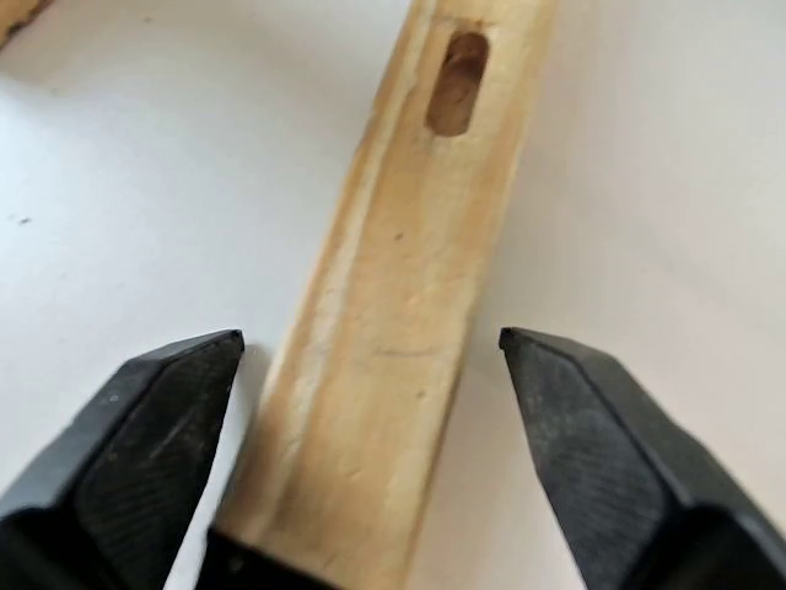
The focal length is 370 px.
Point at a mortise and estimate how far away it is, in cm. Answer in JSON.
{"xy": [458, 84], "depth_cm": 9.7}
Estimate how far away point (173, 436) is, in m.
0.069
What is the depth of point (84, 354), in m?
0.099
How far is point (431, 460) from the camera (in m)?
0.077
